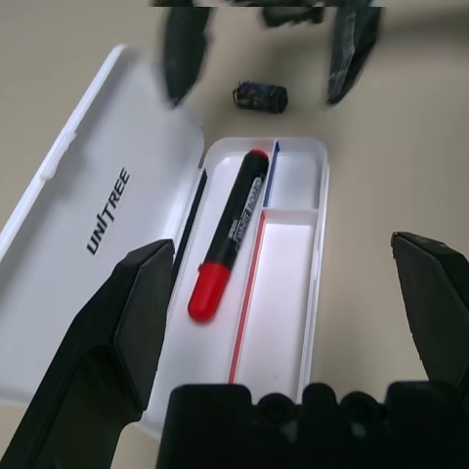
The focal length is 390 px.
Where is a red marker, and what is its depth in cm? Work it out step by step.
Pixel: (215, 271)
Endpoints: (216, 231), (242, 240)
Size in pixels = sqrt((242 - 216)**2 + (240 - 231)**2) = 28 px
Physical size ~ 1.7 cm
Distance = focal length * physical size / size in pixels = 390 * 1.7 / 28 = 23.7 cm
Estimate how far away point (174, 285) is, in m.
0.228
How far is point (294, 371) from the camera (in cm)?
19.4
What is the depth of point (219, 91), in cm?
33.4
